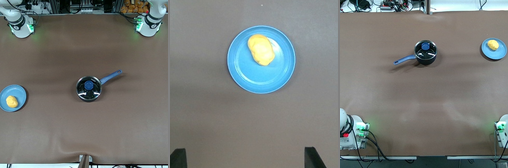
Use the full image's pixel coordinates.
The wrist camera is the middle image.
Projected onto the approach axis, the distance from the fingertips to the plate at (267, 78) comes to 44.6 cm.
The plate at (267, 78) lies to the gripper's right.
Aligning the claw with the potato at (261, 49) in the gripper frame takes 2.2 cm to the right and 9.2 cm up.
